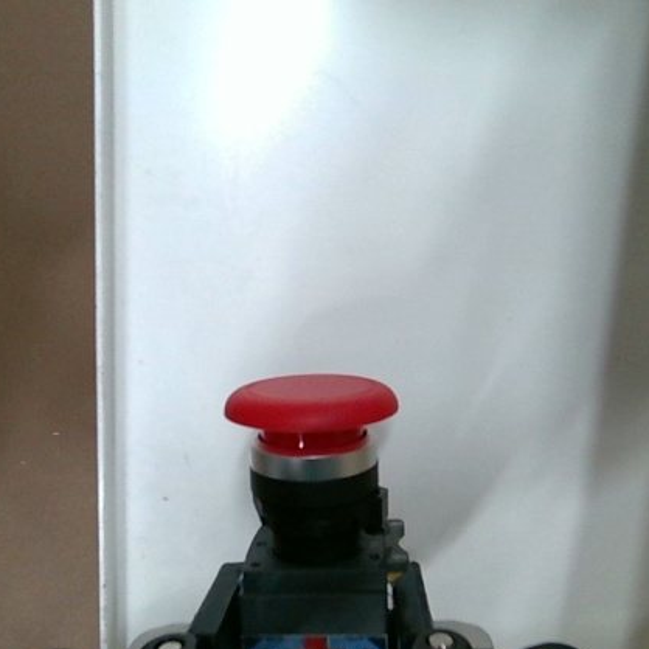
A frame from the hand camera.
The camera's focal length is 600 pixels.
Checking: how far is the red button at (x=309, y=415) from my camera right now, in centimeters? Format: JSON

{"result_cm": 13.0}

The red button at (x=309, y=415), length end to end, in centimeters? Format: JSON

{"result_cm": 3.7}

